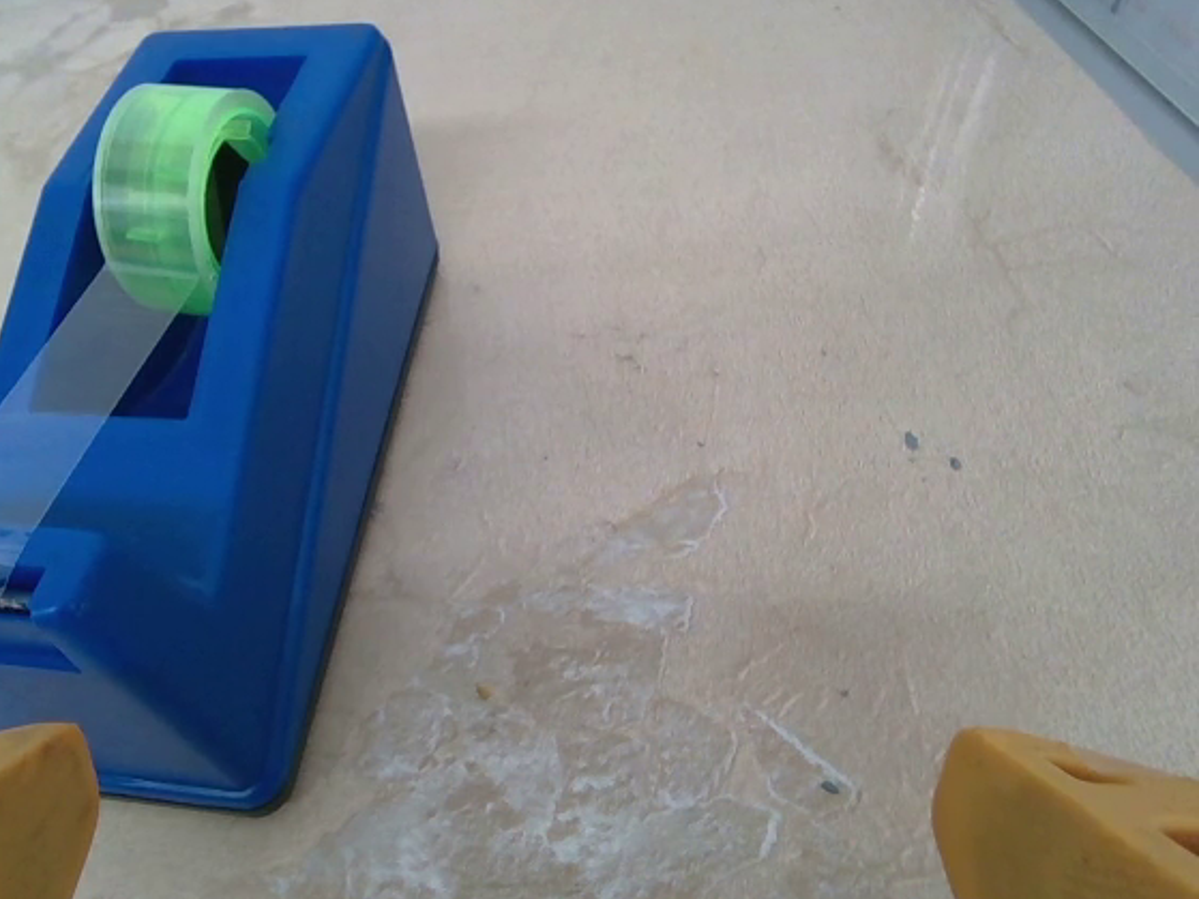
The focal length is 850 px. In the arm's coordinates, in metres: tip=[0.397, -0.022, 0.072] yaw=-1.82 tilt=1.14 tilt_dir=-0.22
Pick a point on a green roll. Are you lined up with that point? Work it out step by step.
Green roll: at (176, 144)
Spot straight below the gripper: (542, 887)
Offset right in the image ≈ -0.056 m
Offset up in the image ≈ 0.098 m
Image right, in the arm's axes = (cos(yaw), sin(yaw)) = (cos(-1.82), sin(-1.82)) = (-0.247, -0.969)
Image up, in the arm's axes = (-sin(yaw), cos(yaw)) = (0.969, -0.247)
Move = offset right * image right + offset up * image up = -0.056 * (-0.247, -0.969) + 0.098 * (0.969, -0.247) = (0.109, 0.030) m
Target = tip + move = (0.397, -0.022) + (0.109, 0.030) = (0.506, 0.008) m
Distance to move = sqrt(0.109^2 + 0.030^2) = 0.113 m
Lined up (within 0.02 m)? 0.113 >= 0.02, so no
